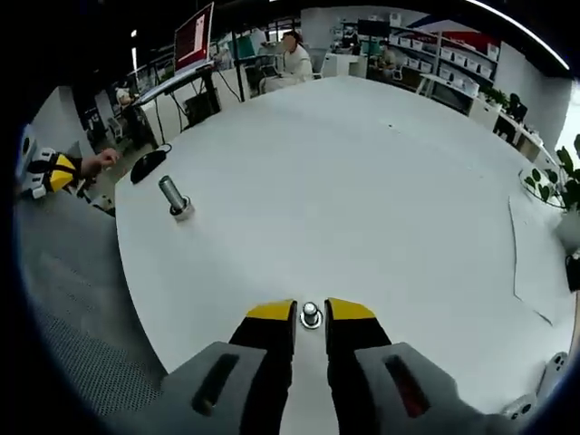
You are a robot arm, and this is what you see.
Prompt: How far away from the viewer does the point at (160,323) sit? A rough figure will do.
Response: 15 cm

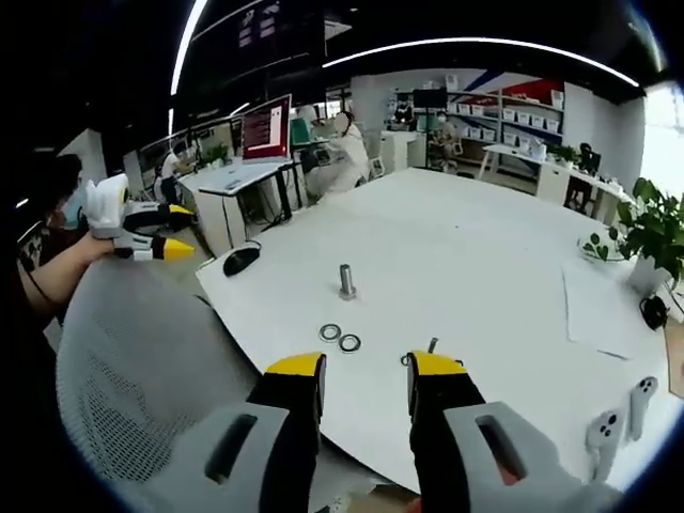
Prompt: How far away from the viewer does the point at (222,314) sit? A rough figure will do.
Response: 39 cm

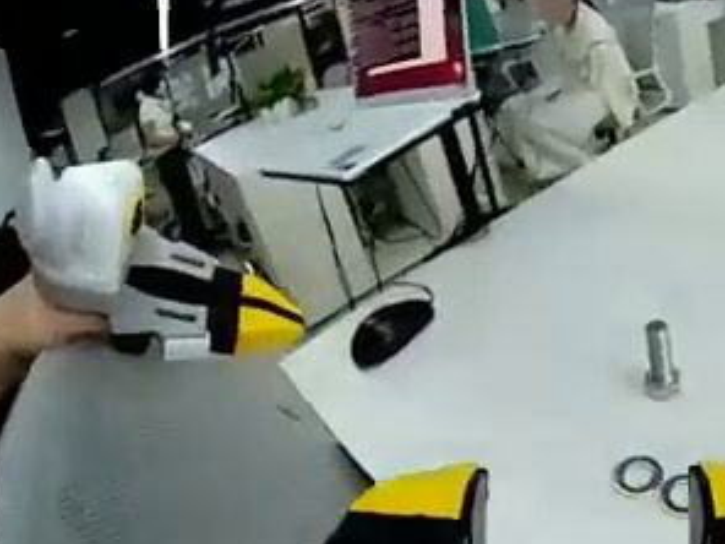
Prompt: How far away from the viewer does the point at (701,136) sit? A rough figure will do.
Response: 77 cm

